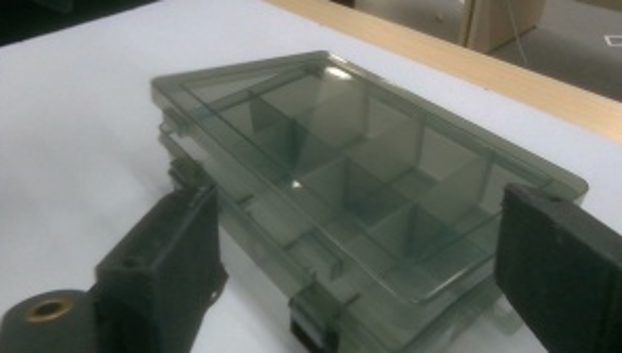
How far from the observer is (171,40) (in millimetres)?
468

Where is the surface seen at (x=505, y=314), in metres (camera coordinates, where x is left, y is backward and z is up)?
(-0.093, -0.214, -0.066)

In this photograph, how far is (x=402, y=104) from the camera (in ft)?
0.956

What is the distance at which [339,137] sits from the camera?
1.041 feet

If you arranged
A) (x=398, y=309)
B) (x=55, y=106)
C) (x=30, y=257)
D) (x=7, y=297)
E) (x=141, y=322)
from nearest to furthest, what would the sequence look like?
(x=141, y=322)
(x=398, y=309)
(x=7, y=297)
(x=30, y=257)
(x=55, y=106)

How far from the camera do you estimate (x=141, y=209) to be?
0.926 ft

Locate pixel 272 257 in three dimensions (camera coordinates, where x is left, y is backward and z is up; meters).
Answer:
(0.018, -0.217, -0.038)

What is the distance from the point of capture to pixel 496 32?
1.858m

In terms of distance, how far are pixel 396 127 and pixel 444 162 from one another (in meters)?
0.044

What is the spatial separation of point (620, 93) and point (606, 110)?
1.553m

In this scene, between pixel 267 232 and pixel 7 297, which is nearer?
pixel 267 232

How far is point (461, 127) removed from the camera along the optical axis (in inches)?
10.48

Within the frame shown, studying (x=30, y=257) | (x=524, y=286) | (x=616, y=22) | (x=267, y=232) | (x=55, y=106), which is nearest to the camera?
(x=524, y=286)

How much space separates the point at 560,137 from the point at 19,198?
367mm

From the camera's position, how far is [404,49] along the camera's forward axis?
19.16 inches

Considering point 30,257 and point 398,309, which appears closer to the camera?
point 398,309

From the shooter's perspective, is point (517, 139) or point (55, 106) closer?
point (517, 139)

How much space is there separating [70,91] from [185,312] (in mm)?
382

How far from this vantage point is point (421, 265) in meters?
0.235

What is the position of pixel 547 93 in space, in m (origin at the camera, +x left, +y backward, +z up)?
(-0.213, -0.407, 0.075)

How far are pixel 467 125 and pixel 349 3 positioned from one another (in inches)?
54.66

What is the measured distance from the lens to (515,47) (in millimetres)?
1940

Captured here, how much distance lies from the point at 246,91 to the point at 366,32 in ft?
0.875
